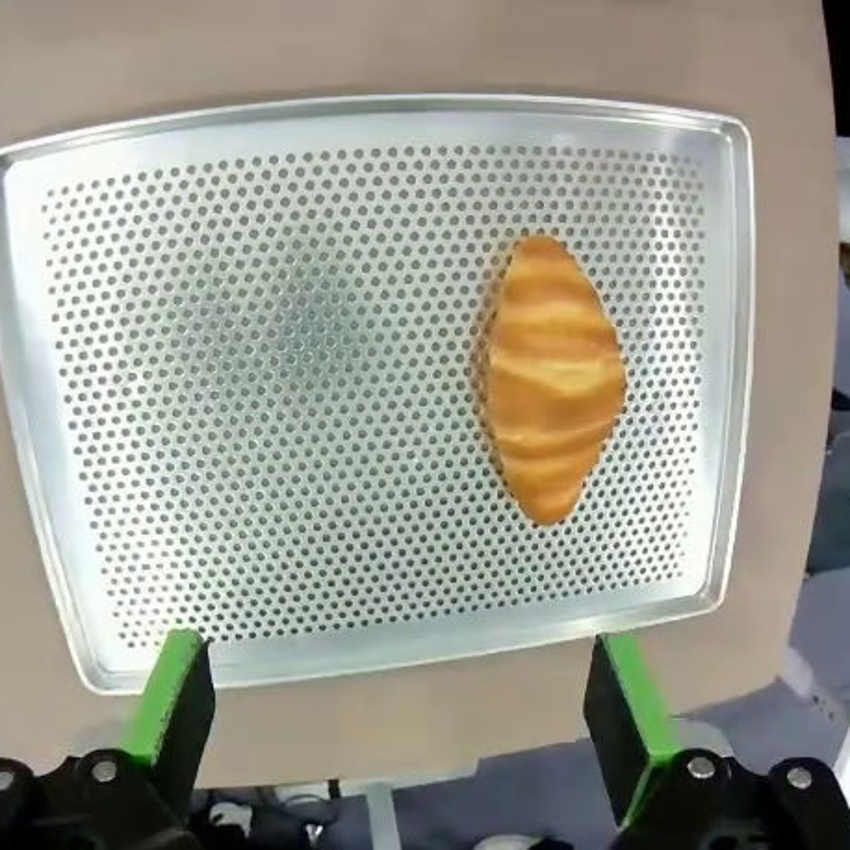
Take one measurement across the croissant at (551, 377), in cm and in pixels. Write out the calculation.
Physical size ≈ 14.5 cm
Endpoints: (551, 236), (551, 524)
Size in pixels = 524 − 236 = 288 px
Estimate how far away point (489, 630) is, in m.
0.394
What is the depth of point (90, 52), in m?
0.266
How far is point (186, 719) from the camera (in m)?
0.116
